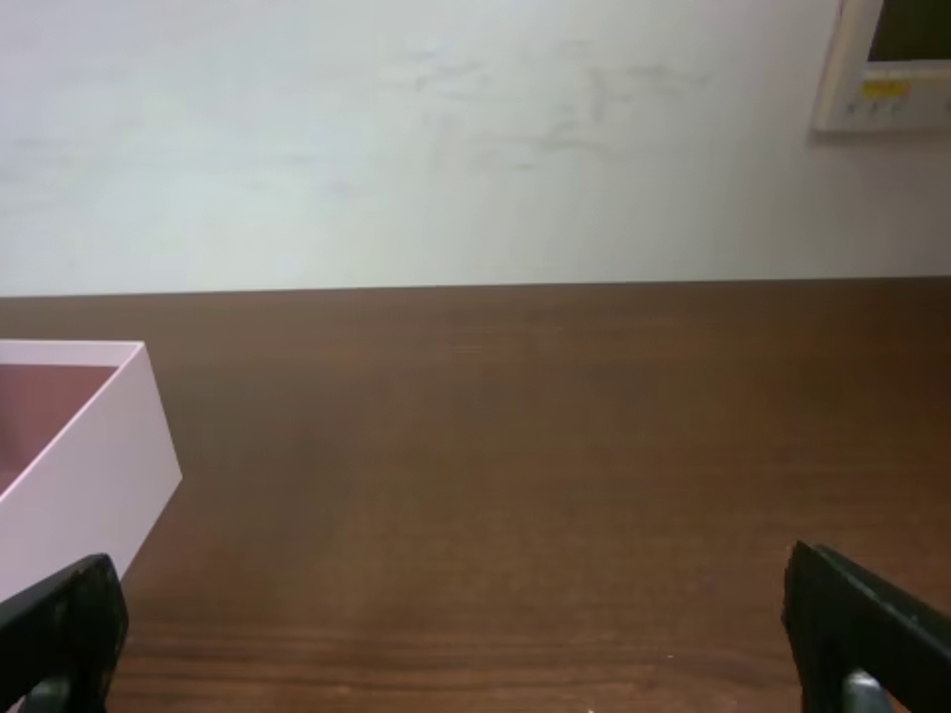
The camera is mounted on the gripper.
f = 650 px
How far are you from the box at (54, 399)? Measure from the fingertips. approximately 0.340 meters
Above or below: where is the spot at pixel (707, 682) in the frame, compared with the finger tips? below
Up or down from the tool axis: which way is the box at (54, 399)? down
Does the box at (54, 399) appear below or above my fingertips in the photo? above
